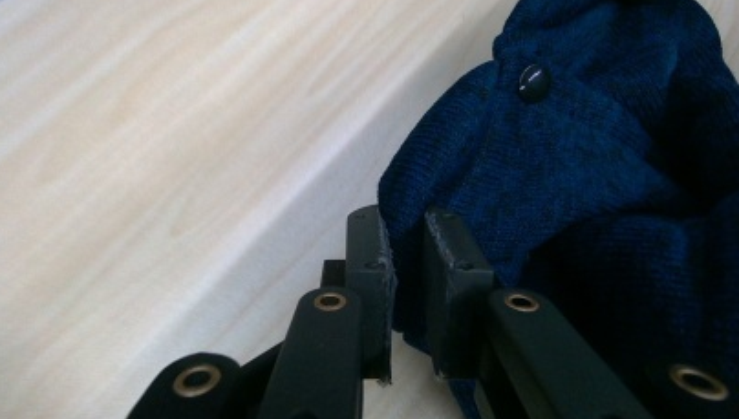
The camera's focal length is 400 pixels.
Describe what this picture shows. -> A black two-jaw gripper has an edge of dark blue fabric with a shiny dark button between its jaws, over a pale wood-grain surface.
Looking at this photo, is the blue knit located at 571,167 farther from the camera than the spot at pixel 674,330? Write 1 for yes and 0 for no. -> 1
what is distance between the spot at pixel 330,251 and the blue knit located at 571,167 -> Around 109 millimeters.
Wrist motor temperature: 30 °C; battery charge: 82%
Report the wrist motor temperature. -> 30 °C
Say how much deeper the spot at pixel 4,410 sits than the spot at pixel 586,172. -> The spot at pixel 4,410 is 45 millimeters farther back.
How far back from the lens is the spot at pixel 330,251? -> That's 184 millimeters.
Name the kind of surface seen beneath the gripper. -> A light wood-grain surface
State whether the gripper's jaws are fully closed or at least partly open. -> Partly open
